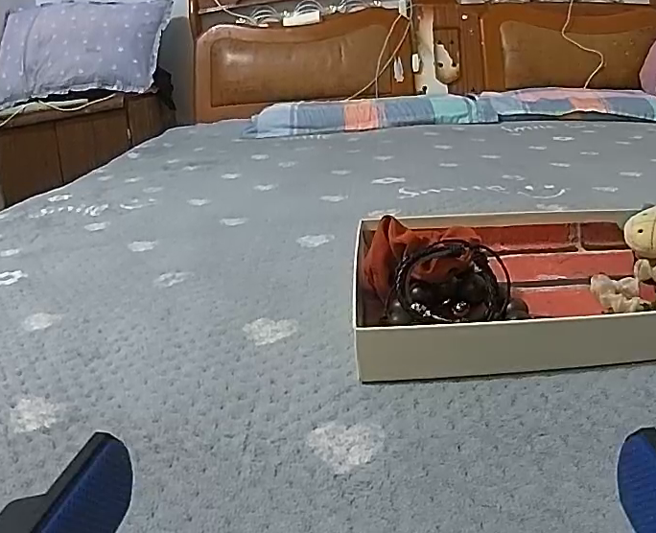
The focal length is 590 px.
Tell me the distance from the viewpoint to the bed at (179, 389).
34.9 cm

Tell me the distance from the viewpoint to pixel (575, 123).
150.3 cm

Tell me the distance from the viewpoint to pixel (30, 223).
84.3 cm

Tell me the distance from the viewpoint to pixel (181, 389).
34.9 cm

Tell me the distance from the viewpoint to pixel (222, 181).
102.1 cm

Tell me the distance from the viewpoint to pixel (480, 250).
40.6 cm

